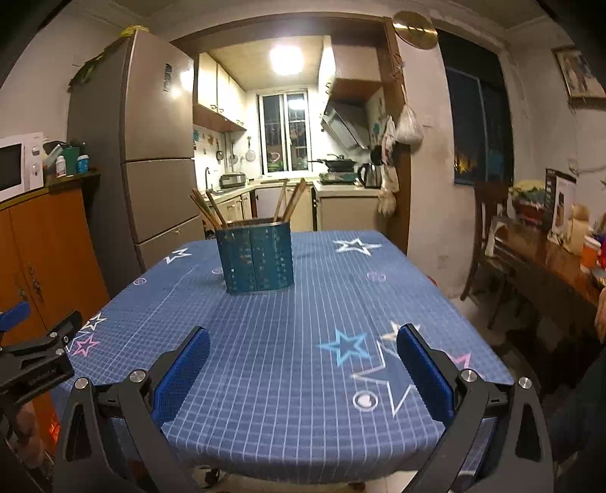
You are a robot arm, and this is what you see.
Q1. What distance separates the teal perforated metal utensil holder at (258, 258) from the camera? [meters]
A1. 0.448 m.

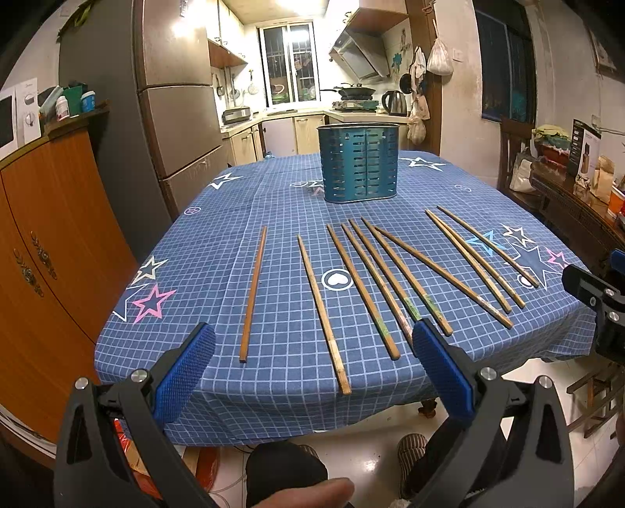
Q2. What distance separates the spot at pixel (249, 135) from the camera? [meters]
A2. 1.969 m.

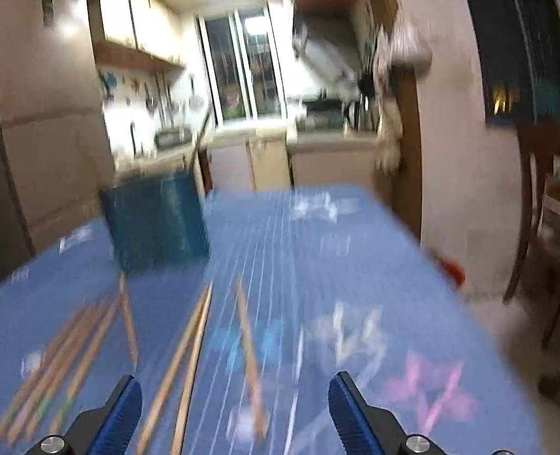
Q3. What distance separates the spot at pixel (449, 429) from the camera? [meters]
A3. 0.167 m.

